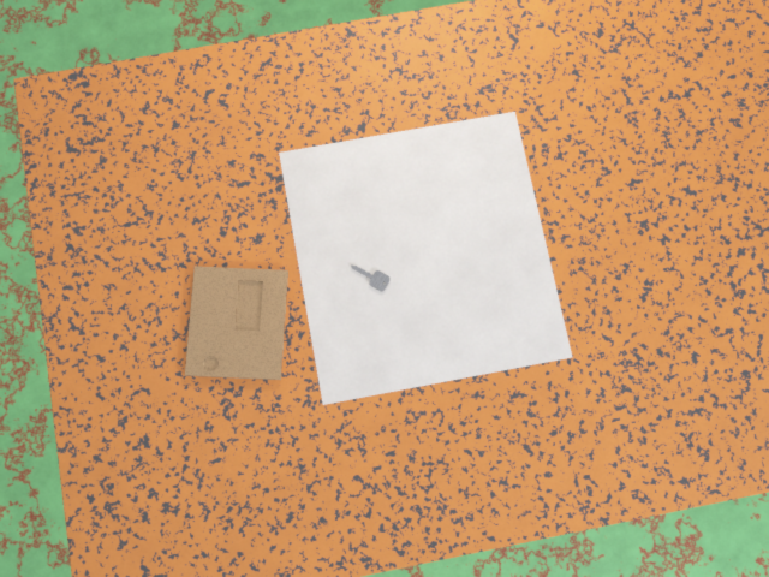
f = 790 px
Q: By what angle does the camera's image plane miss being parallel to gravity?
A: approximately 79°
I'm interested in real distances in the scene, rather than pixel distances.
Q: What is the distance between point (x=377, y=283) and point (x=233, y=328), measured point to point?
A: approximately 8.0 inches
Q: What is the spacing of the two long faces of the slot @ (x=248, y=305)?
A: approximately 1.3 inches
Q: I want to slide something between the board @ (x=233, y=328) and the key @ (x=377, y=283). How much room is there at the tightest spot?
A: approximately 3.4 inches
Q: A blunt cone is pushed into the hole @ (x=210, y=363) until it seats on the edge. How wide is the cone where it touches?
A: approximately 0.8 inches
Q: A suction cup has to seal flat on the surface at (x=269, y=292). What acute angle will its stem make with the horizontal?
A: approximately 89°
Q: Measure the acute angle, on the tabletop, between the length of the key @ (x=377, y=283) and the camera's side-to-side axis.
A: approximately 29°
